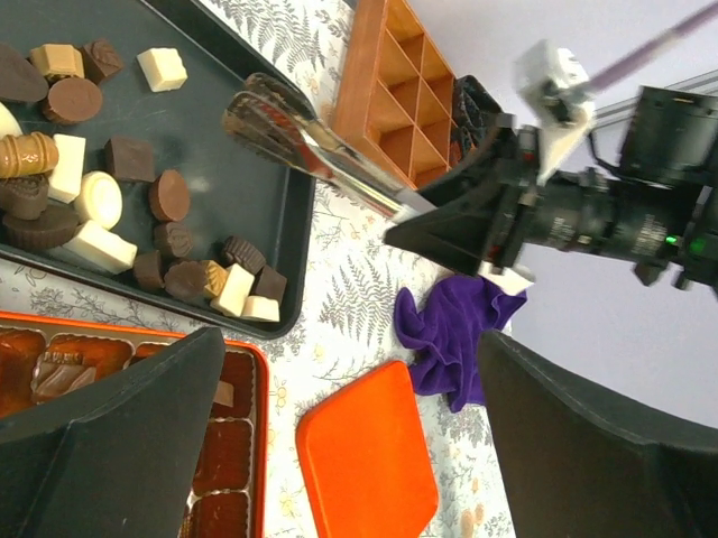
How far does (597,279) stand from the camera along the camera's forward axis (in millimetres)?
865

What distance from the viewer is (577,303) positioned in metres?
0.877

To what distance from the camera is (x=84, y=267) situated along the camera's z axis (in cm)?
28.7

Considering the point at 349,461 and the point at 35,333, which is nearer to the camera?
the point at 35,333

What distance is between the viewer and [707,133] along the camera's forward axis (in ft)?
0.988

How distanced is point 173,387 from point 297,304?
0.293m

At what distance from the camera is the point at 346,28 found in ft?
1.923

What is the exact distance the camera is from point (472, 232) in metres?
0.350

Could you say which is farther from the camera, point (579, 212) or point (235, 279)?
point (235, 279)

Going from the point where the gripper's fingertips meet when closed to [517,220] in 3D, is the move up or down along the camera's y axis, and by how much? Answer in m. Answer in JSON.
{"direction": "up", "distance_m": 0.053}

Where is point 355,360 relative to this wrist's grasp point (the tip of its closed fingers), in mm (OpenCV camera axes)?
(-1, 72, 340)

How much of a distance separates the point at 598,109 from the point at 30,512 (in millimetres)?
1025

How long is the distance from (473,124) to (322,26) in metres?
0.266

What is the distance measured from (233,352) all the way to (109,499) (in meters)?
0.236

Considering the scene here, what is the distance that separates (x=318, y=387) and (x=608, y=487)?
1.255 feet

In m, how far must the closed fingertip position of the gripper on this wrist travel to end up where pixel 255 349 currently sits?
0.178

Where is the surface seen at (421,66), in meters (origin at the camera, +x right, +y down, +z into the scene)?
(0.081, -0.263, 0.628)

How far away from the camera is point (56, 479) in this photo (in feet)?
0.215

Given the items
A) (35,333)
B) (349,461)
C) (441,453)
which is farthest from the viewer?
(441,453)

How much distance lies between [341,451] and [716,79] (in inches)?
33.76

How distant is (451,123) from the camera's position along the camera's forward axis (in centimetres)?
67.0

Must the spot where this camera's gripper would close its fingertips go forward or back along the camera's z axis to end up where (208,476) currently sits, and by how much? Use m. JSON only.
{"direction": "forward", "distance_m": 0.150}

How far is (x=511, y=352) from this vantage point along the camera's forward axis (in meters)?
0.118

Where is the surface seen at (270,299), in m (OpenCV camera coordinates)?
(-0.071, 0.025, 0.386)

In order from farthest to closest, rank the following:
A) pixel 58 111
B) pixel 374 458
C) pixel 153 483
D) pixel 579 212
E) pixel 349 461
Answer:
pixel 374 458 → pixel 349 461 → pixel 579 212 → pixel 58 111 → pixel 153 483

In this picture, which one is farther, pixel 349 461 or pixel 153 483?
pixel 349 461

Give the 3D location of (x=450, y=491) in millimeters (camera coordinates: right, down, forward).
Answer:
(114, 279, 599)
